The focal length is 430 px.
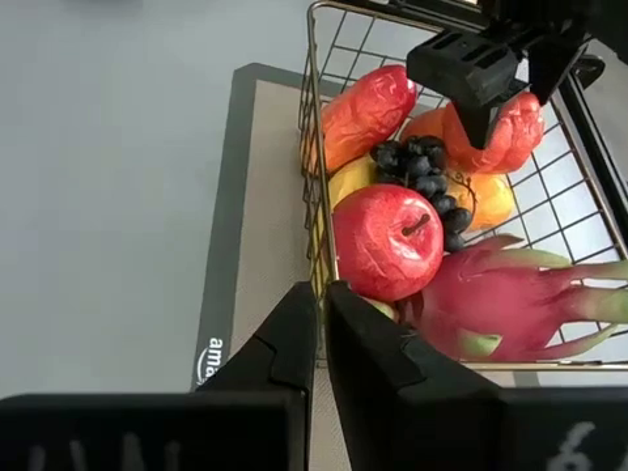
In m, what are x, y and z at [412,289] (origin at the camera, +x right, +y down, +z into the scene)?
(0.062, 0.035, 0.277)

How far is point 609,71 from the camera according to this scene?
102.80 inches

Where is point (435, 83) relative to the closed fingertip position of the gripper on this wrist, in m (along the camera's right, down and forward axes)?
(0.068, -0.108, 0.145)

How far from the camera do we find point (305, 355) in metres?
0.069

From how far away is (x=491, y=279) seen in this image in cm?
28.8

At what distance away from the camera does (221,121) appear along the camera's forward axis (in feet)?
1.326

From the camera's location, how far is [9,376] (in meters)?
0.253

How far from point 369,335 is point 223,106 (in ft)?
1.246

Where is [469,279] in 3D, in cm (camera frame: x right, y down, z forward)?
(10.4, 3.0, 29.6)

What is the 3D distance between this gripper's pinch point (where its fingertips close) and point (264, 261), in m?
0.244

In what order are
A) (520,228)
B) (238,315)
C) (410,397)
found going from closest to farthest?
(410,397), (238,315), (520,228)

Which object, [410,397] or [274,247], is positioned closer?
[410,397]

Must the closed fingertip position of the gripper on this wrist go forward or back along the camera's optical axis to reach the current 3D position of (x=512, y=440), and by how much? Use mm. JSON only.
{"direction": "back", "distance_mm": 74}

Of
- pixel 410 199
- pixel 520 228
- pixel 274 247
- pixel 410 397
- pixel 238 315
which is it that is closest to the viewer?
pixel 410 397

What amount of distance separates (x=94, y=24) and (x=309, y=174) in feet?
0.875

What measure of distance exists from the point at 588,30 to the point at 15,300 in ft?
1.302

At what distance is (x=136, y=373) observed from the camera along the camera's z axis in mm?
279

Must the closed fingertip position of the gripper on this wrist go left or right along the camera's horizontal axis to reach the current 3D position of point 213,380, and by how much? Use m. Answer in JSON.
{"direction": "left", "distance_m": 0.018}

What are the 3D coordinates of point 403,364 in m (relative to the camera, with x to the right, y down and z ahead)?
(0.014, 0.020, 0.066)

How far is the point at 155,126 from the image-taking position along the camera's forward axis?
1.234ft

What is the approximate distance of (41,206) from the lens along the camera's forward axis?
0.309 metres

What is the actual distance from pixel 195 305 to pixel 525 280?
0.743ft

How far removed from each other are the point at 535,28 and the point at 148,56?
1.108 feet

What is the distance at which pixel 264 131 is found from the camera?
41.6 centimetres

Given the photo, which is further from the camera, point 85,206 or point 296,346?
point 85,206

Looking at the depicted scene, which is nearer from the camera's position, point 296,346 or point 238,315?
point 296,346

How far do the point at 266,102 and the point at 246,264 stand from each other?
184 millimetres
